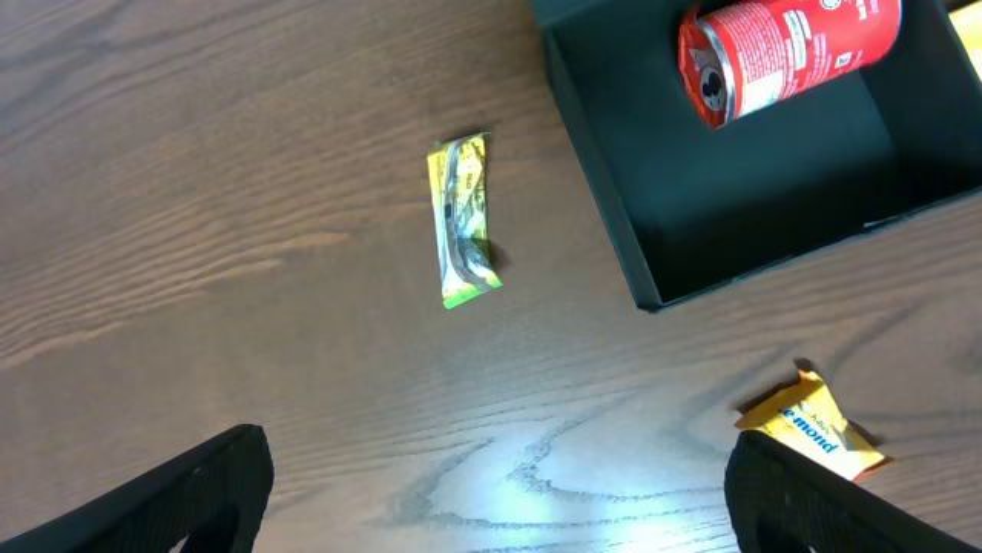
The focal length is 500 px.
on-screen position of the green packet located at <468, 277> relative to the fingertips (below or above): above
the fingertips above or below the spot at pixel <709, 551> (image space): above
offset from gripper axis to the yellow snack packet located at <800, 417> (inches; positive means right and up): +7.6, -5.7
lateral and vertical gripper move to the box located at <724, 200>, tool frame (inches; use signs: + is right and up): +6.3, -1.3
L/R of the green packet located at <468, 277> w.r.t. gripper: left
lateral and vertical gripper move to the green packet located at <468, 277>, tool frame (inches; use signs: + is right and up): -0.7, -3.1
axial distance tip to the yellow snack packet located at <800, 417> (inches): 6.7
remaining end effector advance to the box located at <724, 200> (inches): 10.4
